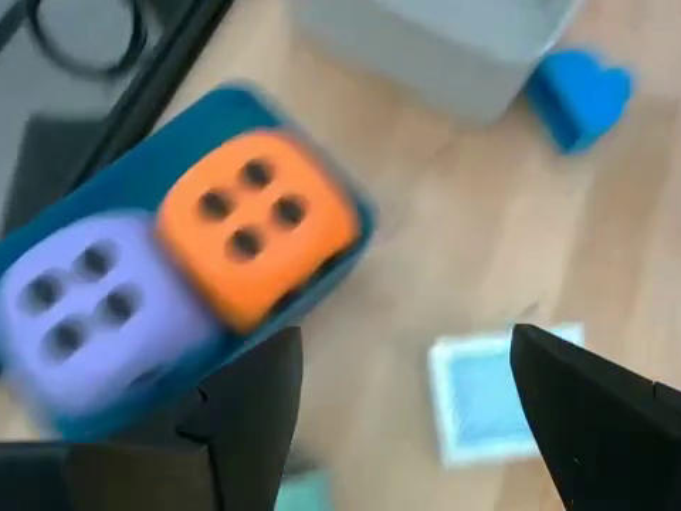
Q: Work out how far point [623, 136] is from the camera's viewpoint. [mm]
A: Approximately 318 mm.
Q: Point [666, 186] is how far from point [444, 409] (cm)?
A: Approximately 22.1 cm.
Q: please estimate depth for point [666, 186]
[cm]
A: Approximately 30.5 cm.
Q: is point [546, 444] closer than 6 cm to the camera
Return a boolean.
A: False
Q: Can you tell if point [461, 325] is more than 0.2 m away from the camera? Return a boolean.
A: True
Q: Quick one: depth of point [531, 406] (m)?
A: Approximately 0.094 m.
